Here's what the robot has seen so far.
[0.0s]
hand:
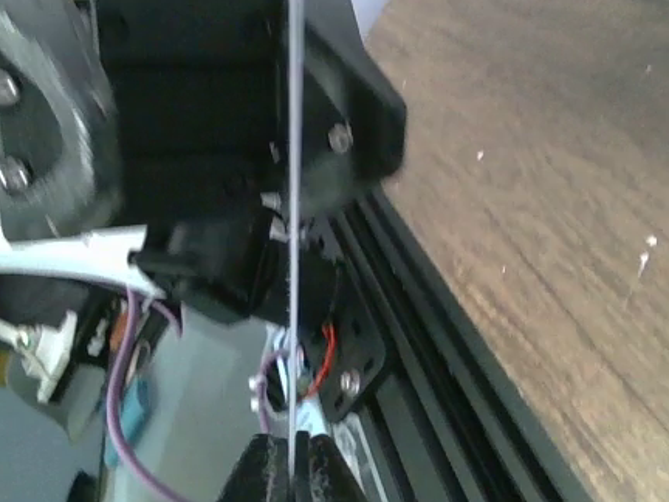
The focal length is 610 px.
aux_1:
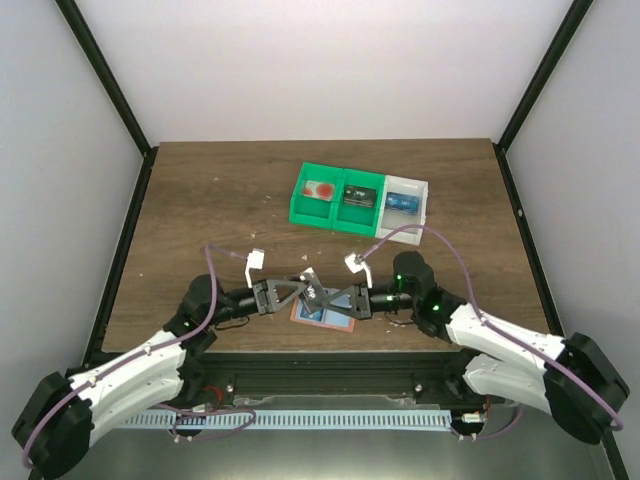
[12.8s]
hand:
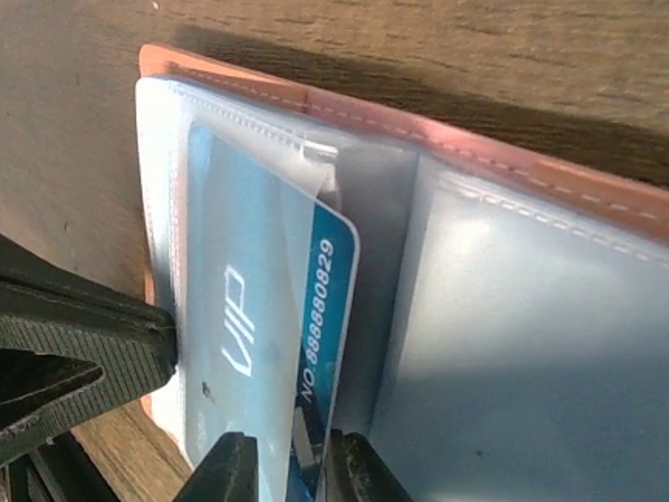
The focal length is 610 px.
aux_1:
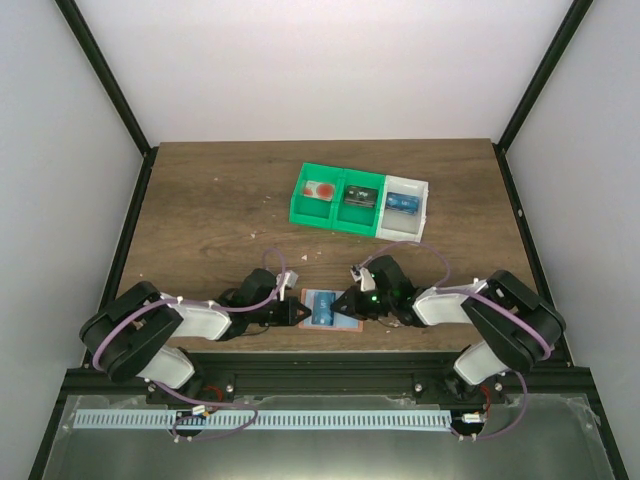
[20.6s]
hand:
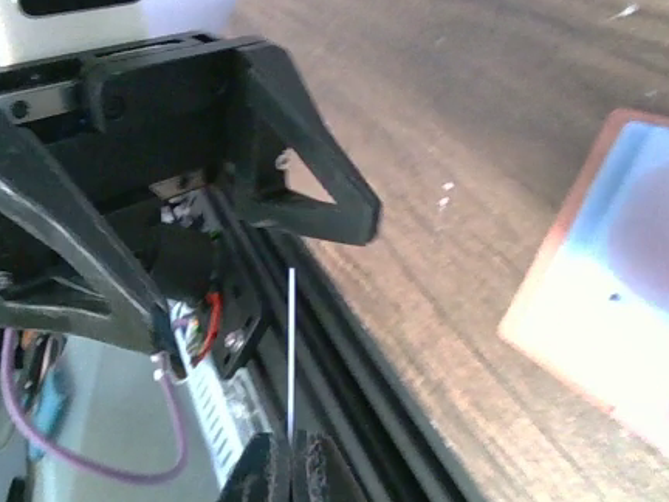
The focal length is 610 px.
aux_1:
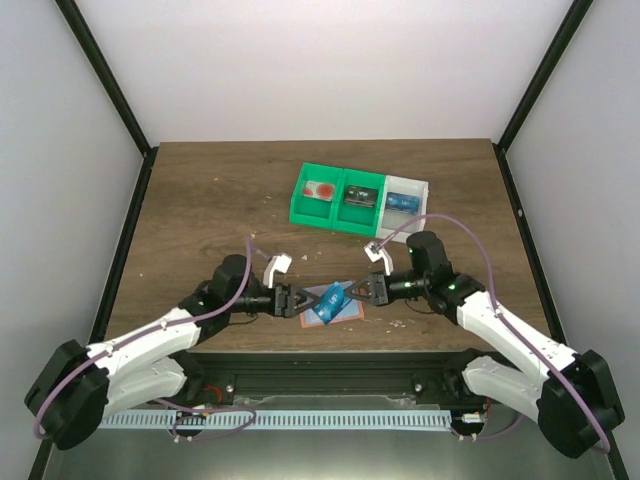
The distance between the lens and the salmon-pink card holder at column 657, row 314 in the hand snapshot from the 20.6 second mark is 214 mm.
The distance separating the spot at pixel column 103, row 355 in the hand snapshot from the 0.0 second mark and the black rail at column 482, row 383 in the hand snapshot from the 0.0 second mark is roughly 1194 mm.
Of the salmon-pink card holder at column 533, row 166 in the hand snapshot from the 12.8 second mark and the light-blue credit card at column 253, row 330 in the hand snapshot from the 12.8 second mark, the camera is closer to the salmon-pink card holder.
